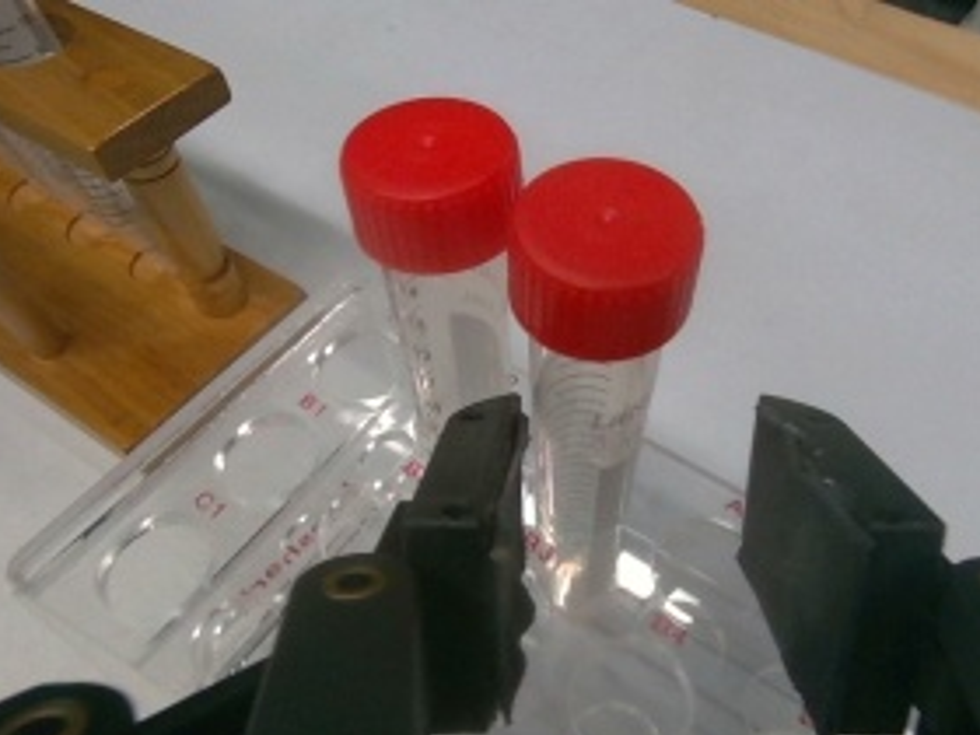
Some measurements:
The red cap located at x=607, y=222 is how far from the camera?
7.9 centimetres
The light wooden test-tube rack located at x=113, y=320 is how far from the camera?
21.8 centimetres
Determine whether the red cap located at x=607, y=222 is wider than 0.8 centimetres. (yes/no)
yes
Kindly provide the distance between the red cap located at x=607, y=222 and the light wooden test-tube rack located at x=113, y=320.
19.4 centimetres
